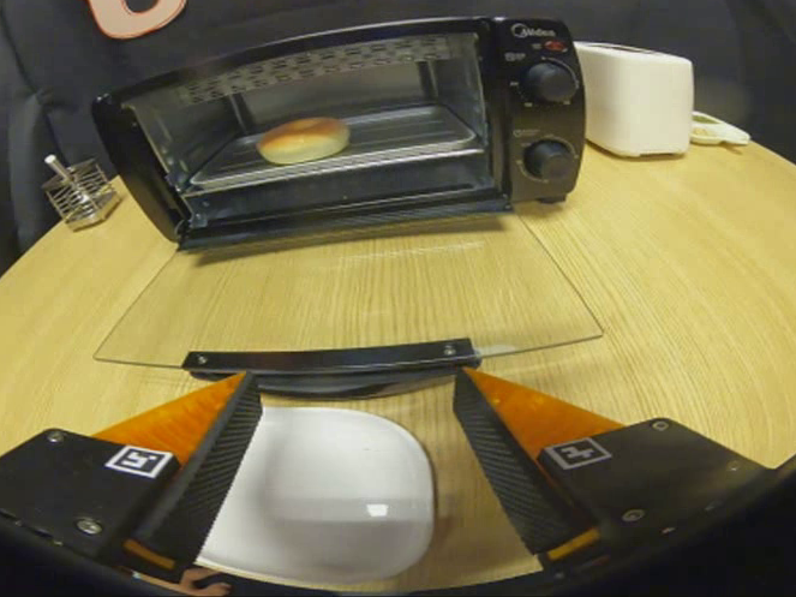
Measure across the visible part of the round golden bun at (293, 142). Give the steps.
Real size ≈ 7.5 cm
Opposite edges: (257, 148), (348, 133)
Size in pixels = √((348 − 257)² + (148 − 133)²) = 92 px
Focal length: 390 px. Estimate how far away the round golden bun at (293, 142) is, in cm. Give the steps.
Depth = focal length × real size ÷ size in pixels = 390 × 7.5 ÷ 92 = 31.8 cm
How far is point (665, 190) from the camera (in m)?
0.277
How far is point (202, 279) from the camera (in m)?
0.304
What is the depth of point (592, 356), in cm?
17.3
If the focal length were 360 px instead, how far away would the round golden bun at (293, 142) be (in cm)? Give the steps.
Depth = focal length × real size ÷ size in pixels = 360 × 7.5 ÷ 92 = 29.3 cm
